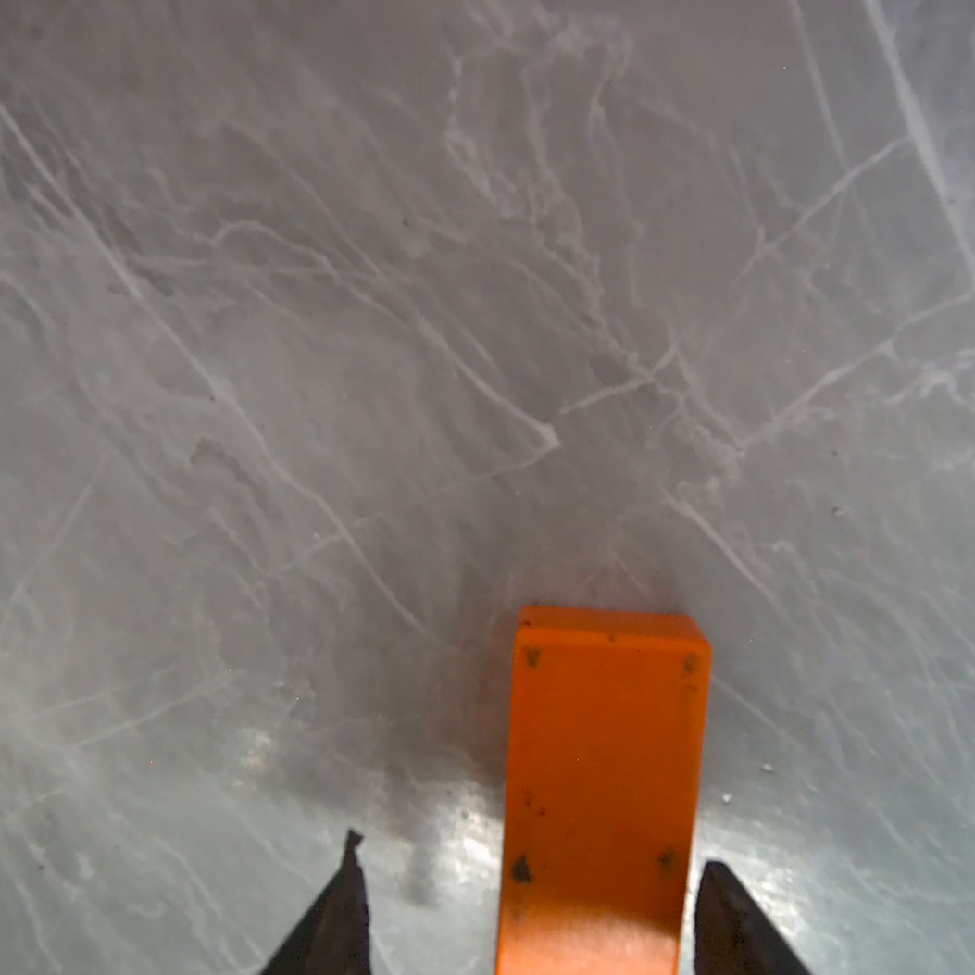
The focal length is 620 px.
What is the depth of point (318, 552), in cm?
10.4
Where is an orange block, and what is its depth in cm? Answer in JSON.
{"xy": [607, 673], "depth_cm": 9.1}
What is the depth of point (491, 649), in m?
0.106
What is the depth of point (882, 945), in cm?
11.3
